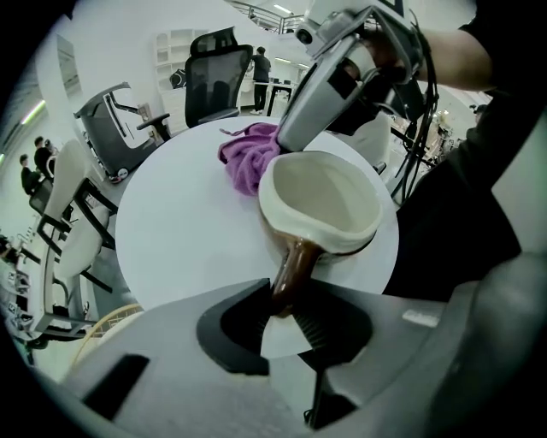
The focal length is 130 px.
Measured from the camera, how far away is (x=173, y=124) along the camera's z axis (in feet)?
5.657

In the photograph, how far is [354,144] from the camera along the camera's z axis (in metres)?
0.552

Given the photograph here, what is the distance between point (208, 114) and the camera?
2.210 ft
